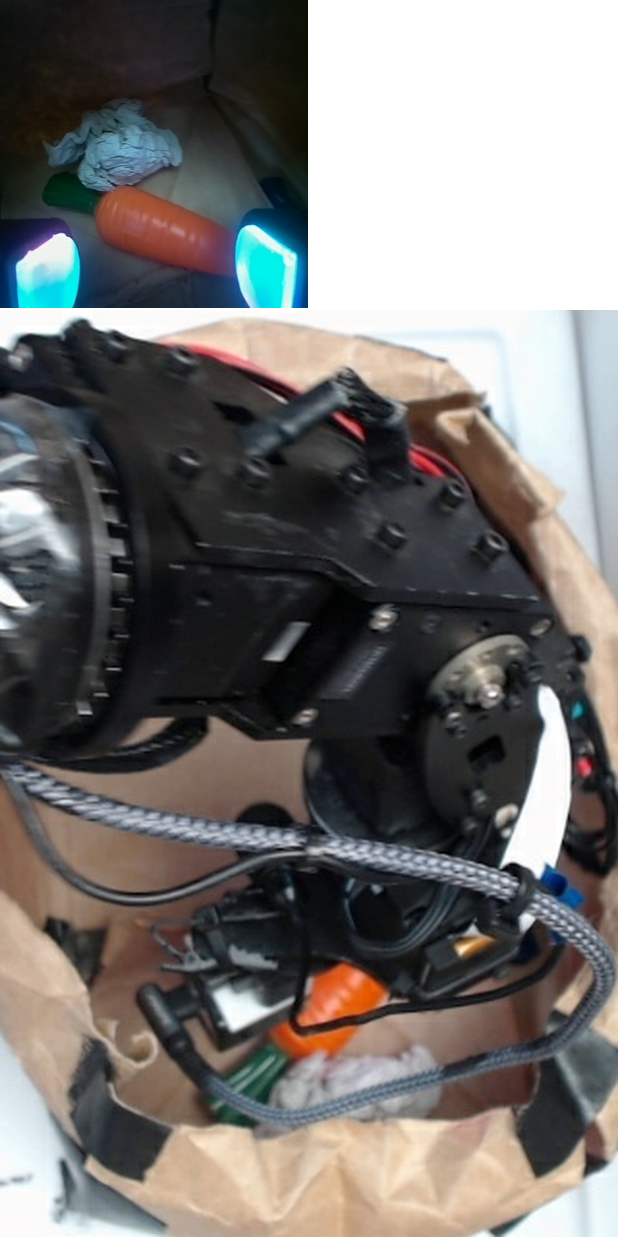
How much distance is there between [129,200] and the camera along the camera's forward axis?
104 millimetres

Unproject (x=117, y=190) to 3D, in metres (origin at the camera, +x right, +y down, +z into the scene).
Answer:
(-0.019, 0.018, 0.107)

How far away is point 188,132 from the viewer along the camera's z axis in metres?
0.133

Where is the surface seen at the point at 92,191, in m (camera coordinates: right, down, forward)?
(-0.032, 0.020, 0.111)

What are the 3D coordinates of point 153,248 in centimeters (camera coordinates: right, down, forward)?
(0.0, 4.4, 9.7)

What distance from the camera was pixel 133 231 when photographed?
98 millimetres

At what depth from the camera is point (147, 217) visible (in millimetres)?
100

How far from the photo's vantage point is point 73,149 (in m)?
0.113

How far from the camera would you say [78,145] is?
113mm

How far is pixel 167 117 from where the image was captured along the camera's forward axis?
0.135 metres

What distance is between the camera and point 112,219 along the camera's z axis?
100mm

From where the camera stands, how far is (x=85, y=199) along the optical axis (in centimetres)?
11.0
